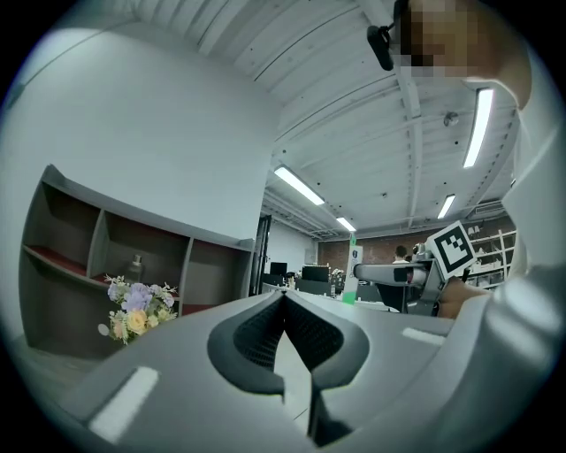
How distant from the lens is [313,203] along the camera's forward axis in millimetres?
3257

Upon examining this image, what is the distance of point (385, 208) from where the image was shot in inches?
119.12

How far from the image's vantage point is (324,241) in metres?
5.32

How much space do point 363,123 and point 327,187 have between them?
144.1cm

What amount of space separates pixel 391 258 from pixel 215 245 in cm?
514.2

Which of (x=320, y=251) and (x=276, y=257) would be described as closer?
(x=276, y=257)

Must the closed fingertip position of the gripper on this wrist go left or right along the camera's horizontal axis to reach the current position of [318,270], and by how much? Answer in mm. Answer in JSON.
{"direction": "right", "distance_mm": 696}

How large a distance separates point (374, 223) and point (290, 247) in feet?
9.81

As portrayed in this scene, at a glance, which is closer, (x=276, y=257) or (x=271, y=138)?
(x=271, y=138)

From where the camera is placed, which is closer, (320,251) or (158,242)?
(158,242)

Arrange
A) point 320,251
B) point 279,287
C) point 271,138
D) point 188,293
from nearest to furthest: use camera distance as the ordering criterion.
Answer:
point 188,293, point 271,138, point 279,287, point 320,251

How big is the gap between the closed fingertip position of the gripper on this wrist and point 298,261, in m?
4.62

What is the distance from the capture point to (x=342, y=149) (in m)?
1.68

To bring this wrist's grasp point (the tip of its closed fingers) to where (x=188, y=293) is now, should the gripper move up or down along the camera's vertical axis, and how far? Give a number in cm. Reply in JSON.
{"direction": "down", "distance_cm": 21.5}

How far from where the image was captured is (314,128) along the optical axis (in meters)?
1.44

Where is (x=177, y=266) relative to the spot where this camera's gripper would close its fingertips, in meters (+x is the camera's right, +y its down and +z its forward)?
(-0.411, 0.103, 0.316)

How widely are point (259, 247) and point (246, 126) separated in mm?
2925

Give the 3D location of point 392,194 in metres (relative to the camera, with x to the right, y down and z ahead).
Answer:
(2.427, -0.706, 2.414)

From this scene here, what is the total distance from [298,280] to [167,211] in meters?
2.57

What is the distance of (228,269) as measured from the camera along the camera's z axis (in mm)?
582

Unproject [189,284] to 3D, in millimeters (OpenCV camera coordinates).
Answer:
(-369, 233, 446)

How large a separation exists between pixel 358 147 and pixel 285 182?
1.45m

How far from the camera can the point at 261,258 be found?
3223 mm

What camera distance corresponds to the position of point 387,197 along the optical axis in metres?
2.57

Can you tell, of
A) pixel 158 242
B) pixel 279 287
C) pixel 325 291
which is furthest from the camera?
pixel 279 287

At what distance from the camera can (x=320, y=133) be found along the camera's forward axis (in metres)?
1.49

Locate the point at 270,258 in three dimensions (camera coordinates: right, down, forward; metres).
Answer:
(-0.341, 0.937, 3.744)
